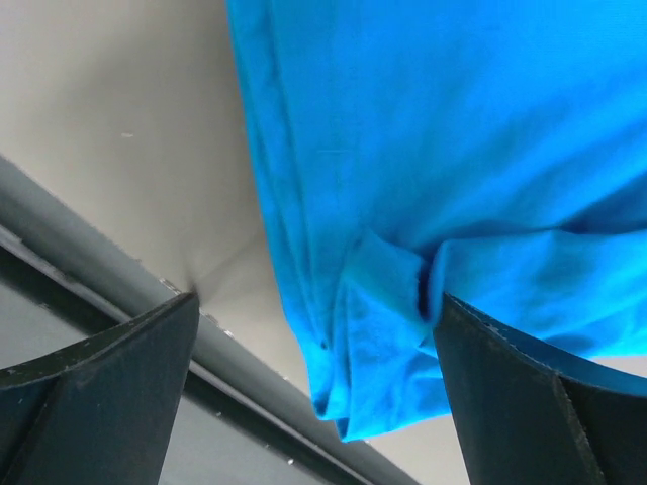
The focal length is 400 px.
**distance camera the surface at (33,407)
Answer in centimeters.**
roughly 6.3 centimetres

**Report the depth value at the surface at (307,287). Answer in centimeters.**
roughly 14.3 centimetres

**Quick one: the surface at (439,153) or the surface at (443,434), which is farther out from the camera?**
the surface at (443,434)

